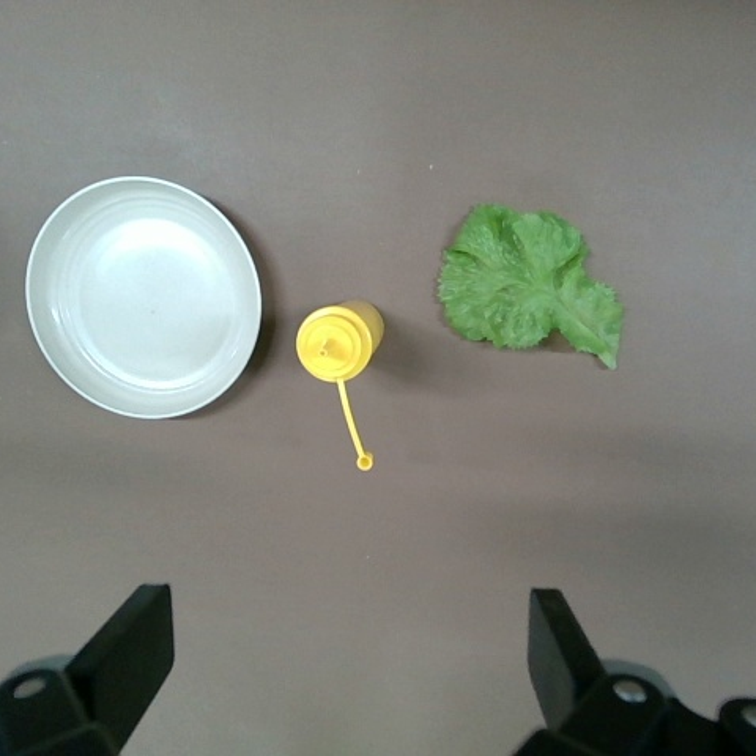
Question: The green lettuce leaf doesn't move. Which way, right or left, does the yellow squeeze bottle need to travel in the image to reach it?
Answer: Right

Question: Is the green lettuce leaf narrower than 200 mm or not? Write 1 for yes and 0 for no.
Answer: 1

